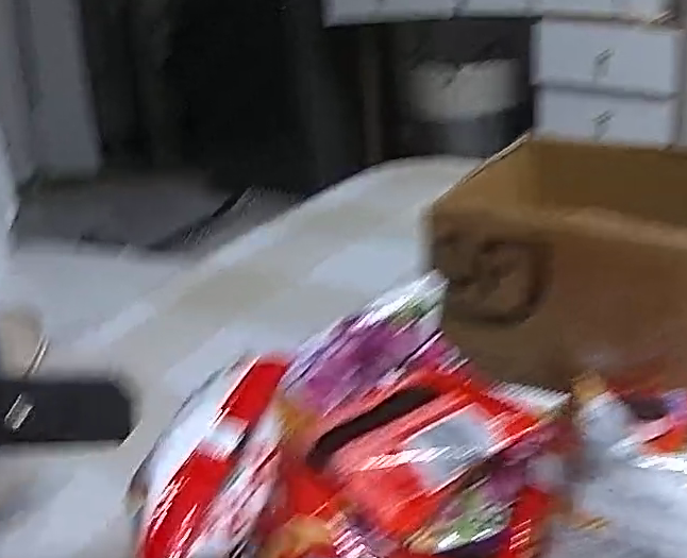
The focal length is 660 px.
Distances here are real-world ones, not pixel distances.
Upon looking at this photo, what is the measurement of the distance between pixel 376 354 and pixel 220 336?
0.204 metres

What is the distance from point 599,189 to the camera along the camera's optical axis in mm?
420

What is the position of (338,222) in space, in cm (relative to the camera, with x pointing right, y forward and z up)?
(-0.6, 67.0, 5.7)

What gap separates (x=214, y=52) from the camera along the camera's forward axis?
242.5 centimetres

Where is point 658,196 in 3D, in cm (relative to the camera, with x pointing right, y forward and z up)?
(20.5, 39.8, 6.1)

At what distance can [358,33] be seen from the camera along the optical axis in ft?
7.198

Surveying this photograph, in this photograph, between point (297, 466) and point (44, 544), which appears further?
point (44, 544)

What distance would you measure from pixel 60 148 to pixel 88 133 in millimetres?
320

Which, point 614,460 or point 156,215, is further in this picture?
point 156,215

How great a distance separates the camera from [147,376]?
425mm

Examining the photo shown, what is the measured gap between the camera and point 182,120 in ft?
8.842

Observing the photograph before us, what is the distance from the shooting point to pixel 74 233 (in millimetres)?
2572

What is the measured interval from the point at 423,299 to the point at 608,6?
1.641 metres

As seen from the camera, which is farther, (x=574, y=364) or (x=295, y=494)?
(x=574, y=364)

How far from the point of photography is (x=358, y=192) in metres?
0.756

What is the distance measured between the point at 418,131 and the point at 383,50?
37.1cm

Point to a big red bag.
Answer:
[366,550]

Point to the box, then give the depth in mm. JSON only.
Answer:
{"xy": [642, 273], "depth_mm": 275}

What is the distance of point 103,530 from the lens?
292 mm
